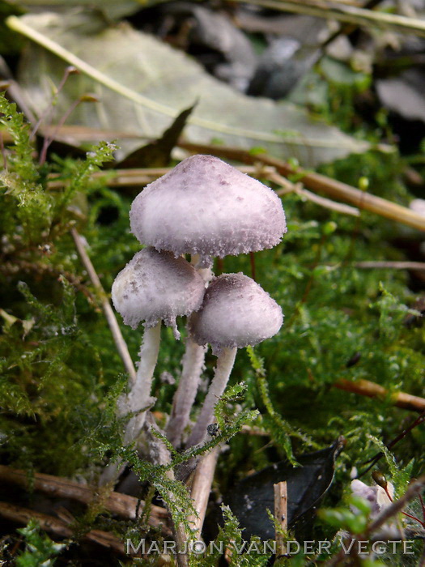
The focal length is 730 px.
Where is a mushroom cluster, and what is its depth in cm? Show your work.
Pixel: (192, 289)
Endpoints: (170, 440), (216, 158)
Size in pixels = √((216 - 170)² + (440 - 158)²) = 286 px
True size ≈ 3.2 cm
Distance = focal length × true size / size in pixels = 730 × 3.2 / 286 = 8.2 cm
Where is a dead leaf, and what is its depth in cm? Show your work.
Pixel: (163, 93)
Endpoints: (10, 25), (364, 149)
Size in pixels = √((364 - 10)² + (149 - 25)²) = 375 px
True size ≈ 7.2 cm
Distance = focal length × true size / size in pixels = 730 × 7.2 / 375 = 14.0 cm
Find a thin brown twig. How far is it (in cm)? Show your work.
Pixel: (146, 175)
Endpoints: (48, 181), (274, 170)
Size in pixels = √((274 - 48)² + (181 - 170)²) = 226 px
True size ≈ 3.8 cm
Distance = focal length × true size / size in pixels = 730 × 3.8 / 226 = 12.3 cm
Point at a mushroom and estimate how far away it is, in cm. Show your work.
Pixel: (203, 232)
Endpoints: (174, 444), (215, 157)
Size in pixels = √((215 - 174)² + (444 - 157)²) = 290 px
True size ≈ 3.1 cm
Distance = focal length × true size / size in pixels = 730 × 3.1 / 290 = 7.8 cm
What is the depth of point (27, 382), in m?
0.097
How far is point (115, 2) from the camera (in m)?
0.149
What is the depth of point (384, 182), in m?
0.155
